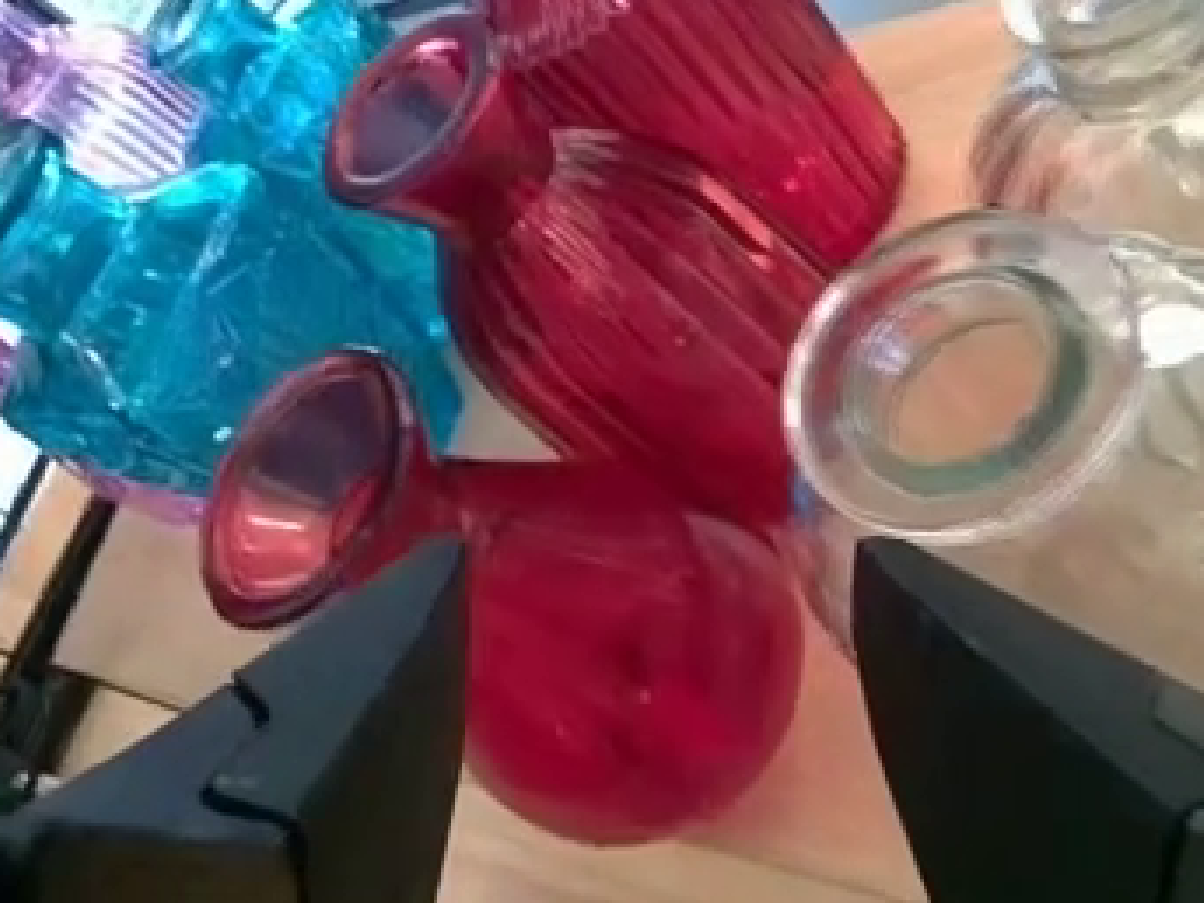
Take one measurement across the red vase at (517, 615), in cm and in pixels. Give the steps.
Actual size ≈ 10.4 cm
Endpoints: (223, 473), (777, 741)
Apparent size = sqrt((777 - 223)^2 + (741 - 473)^2) = 615 px
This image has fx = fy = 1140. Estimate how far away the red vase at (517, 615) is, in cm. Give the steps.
Depth = focal length * actual size / apparent size = 1140 * 10.4 / 615 = 19.3 cm
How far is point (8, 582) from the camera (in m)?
0.750
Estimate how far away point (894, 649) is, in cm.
9.9
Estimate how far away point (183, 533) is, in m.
0.372
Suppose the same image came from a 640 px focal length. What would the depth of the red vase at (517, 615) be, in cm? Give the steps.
Depth = focal length * actual size / apparent size = 640 * 10.4 / 615 = 10.8 cm
